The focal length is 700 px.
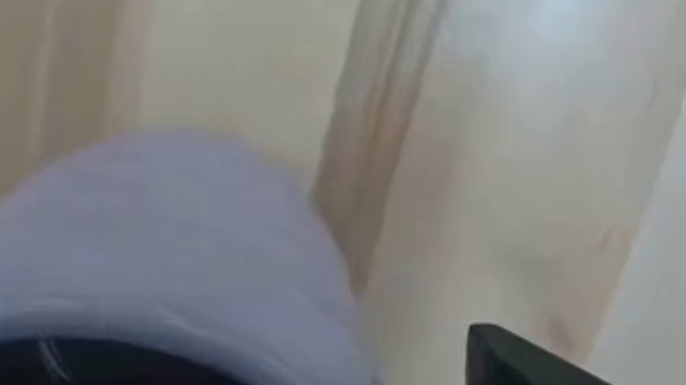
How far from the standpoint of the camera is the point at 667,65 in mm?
181

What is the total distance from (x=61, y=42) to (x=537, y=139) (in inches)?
4.66

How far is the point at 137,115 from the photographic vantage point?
0.554 ft

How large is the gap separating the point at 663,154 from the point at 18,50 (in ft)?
0.532

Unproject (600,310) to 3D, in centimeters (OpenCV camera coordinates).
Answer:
(7.0, 3.2, 19.2)

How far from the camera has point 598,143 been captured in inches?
7.20

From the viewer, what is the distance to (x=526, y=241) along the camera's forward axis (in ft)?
0.610

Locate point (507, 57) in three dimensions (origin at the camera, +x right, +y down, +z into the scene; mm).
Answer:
(40, -33, 176)

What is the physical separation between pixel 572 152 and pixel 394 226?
0.161 ft

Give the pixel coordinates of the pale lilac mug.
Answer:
(120,312)

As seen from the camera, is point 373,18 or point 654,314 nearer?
point 373,18

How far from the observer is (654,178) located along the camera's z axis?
0.186m

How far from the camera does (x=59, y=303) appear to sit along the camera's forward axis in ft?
0.257

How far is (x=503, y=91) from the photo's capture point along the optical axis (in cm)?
17.8

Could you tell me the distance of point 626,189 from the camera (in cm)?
18.6

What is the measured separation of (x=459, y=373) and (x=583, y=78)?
84mm

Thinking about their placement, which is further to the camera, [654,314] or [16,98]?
[654,314]
